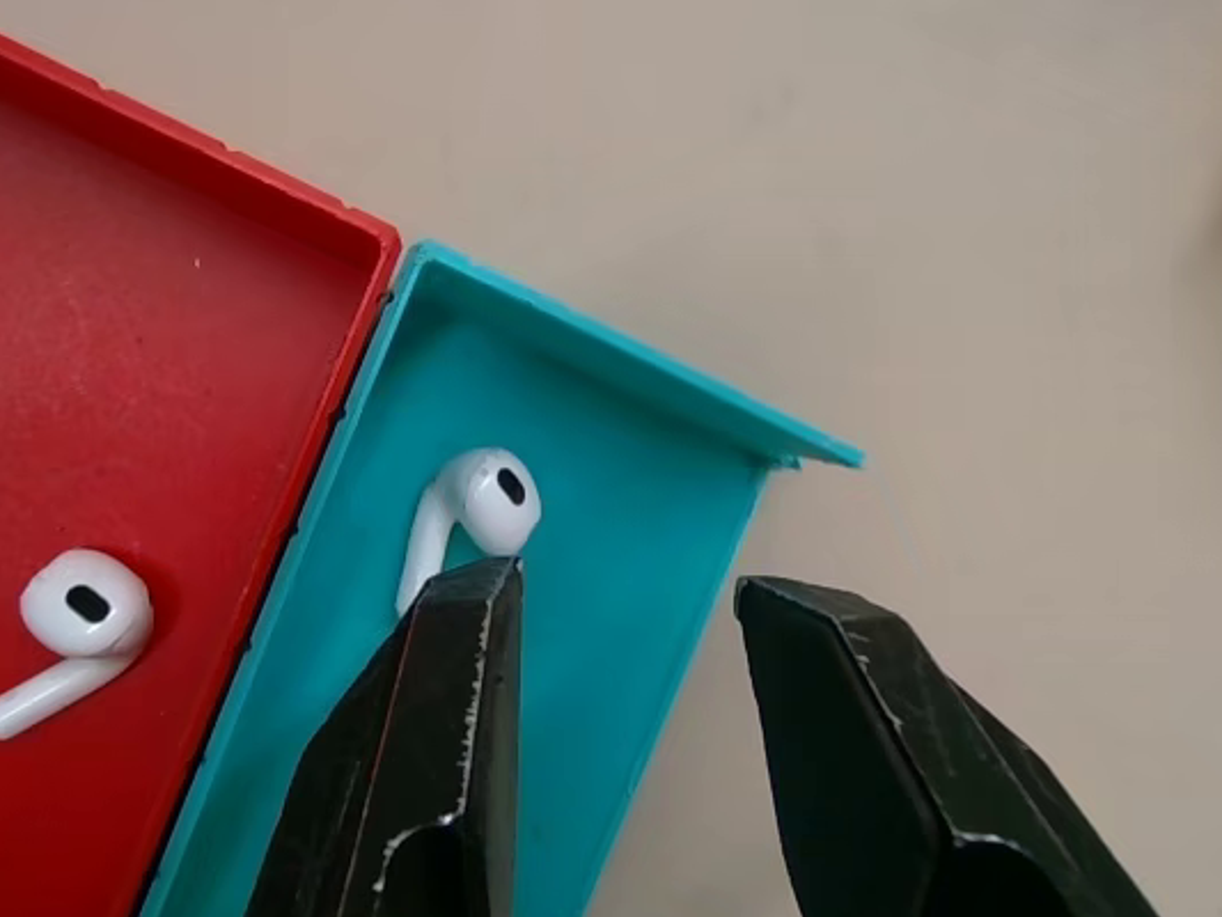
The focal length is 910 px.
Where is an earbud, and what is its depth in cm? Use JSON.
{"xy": [85, 604], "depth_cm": 12.4}
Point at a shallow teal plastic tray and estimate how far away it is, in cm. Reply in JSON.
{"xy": [652, 459], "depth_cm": 15.3}
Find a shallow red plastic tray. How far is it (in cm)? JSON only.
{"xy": [111, 322], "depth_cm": 13.1}
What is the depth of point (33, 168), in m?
0.126
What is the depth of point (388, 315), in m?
0.114
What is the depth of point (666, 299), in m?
0.155
